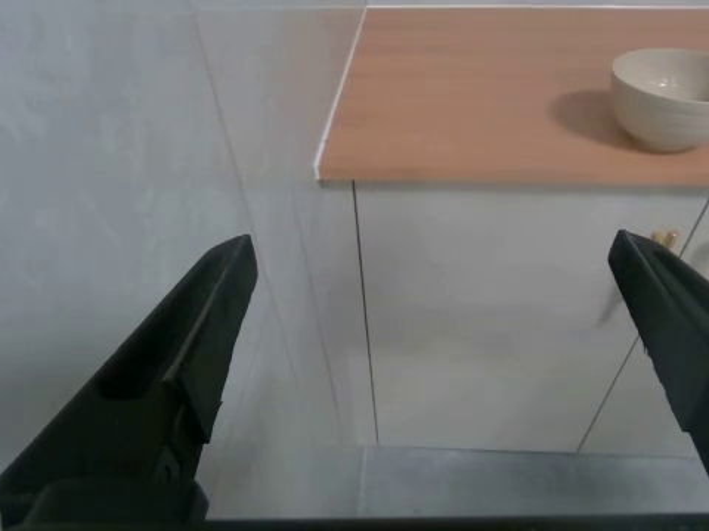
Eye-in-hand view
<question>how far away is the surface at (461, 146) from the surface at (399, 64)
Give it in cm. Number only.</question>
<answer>24.0</answer>
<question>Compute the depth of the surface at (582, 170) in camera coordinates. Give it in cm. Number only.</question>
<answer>43.4</answer>
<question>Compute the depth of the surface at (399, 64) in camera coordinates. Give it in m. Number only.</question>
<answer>0.651</answer>
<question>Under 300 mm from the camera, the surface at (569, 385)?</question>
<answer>No.</answer>
